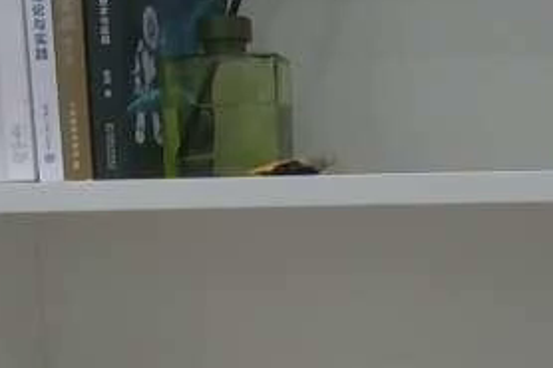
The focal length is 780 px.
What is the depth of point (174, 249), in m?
0.714
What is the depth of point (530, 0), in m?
0.660
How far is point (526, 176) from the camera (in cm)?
45.1
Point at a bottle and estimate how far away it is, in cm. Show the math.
Location: (227, 94)
Edges: (161, 99), (290, 93)
Span in the image = sqrt((290 - 161)^2 + (99 - 93)^2) = 129 px
Physical span: about 9.5 cm
Distance from the camera = focal length * physical span / span in the image = 780 * 9.5 / 129 = 57.4 cm
